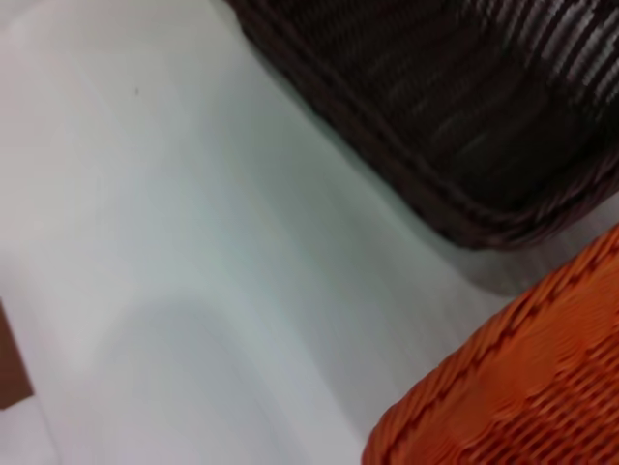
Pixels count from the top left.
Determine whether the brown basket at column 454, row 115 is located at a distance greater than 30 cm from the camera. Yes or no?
Yes.
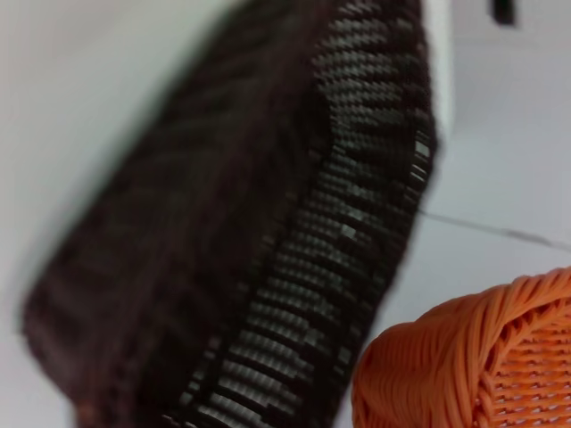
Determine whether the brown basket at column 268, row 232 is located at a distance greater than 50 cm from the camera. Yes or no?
No.
